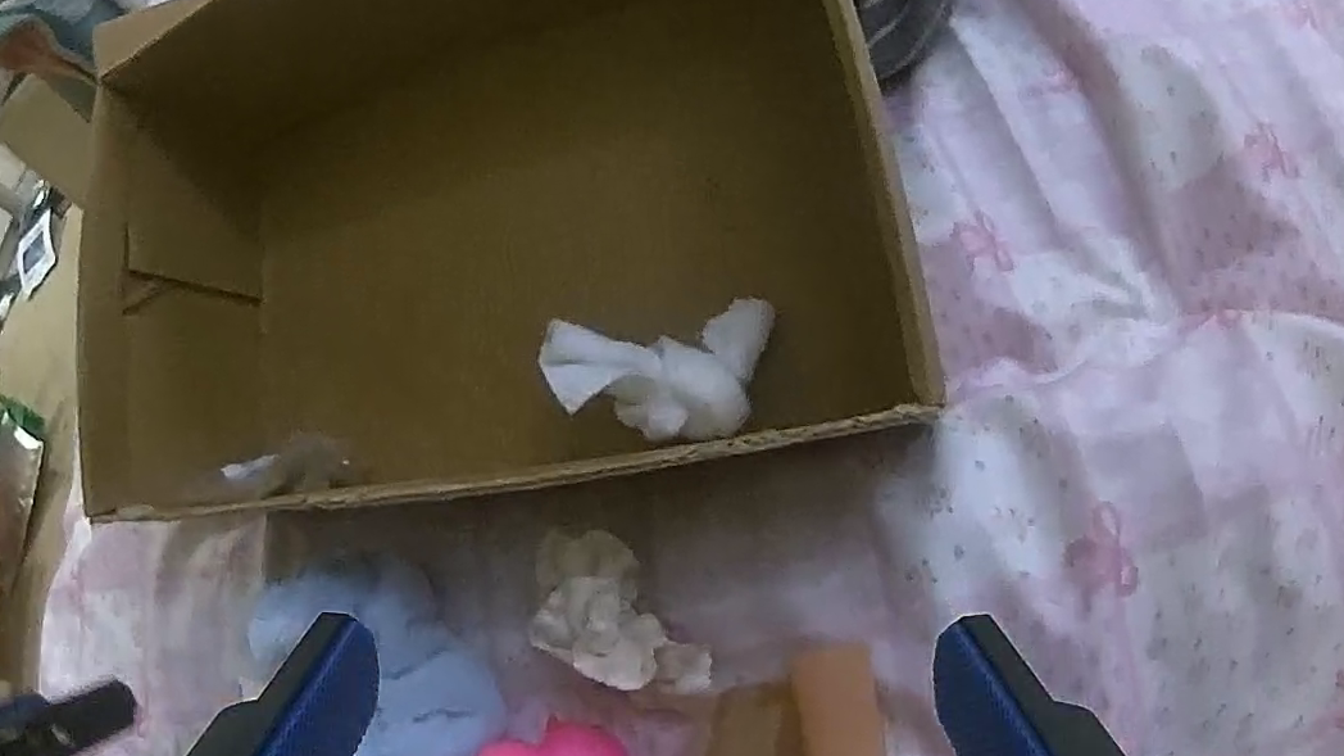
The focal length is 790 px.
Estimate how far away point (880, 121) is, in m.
0.157
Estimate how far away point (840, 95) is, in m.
0.256
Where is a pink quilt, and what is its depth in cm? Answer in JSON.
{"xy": [1310, 167], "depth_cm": 19.8}
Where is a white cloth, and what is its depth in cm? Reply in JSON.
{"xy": [668, 366], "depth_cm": 24.6}
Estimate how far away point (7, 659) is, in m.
1.145
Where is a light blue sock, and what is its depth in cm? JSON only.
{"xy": [399, 706], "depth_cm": 22.5}
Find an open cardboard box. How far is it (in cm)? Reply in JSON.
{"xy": [181, 244], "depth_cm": 29.1}
